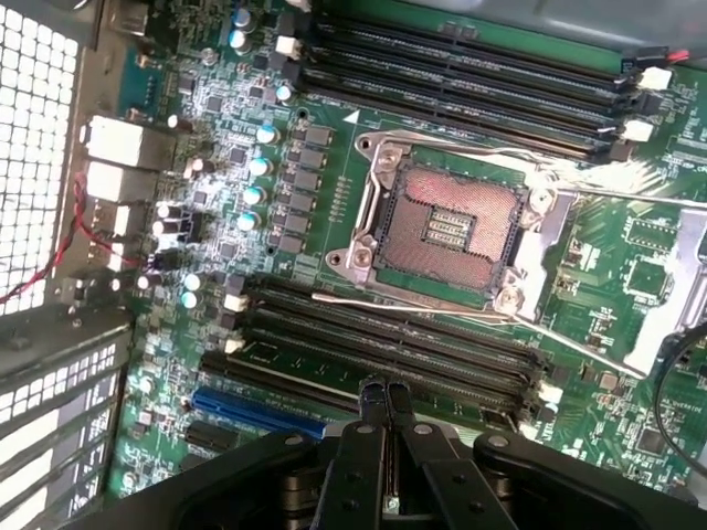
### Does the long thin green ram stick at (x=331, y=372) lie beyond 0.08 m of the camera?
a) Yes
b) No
a) Yes

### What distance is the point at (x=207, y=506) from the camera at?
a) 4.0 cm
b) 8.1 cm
b) 8.1 cm

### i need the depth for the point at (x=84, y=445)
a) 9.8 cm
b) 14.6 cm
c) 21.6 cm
c) 21.6 cm

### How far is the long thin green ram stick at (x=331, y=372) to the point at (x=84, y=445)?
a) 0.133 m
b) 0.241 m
a) 0.133 m

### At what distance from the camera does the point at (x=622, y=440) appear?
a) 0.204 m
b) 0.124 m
a) 0.204 m

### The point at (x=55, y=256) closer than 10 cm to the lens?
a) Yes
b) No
b) No

